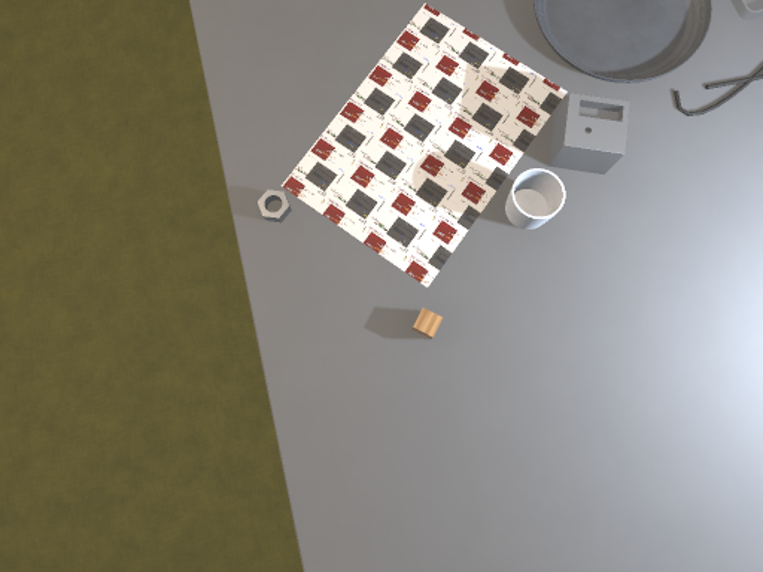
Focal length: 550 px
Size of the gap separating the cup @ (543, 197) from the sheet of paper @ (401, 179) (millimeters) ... 16
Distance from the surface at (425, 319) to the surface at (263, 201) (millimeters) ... 228
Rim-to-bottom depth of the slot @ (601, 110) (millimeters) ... 14
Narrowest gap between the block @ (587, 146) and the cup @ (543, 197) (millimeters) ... 31
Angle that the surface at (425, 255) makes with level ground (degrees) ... 0
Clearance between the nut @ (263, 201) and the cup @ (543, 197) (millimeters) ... 247
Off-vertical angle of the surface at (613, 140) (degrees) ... 90
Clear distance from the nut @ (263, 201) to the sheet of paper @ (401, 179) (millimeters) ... 7
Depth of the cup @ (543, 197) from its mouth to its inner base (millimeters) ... 47
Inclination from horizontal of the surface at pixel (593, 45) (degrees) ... 0
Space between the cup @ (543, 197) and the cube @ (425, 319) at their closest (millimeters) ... 138
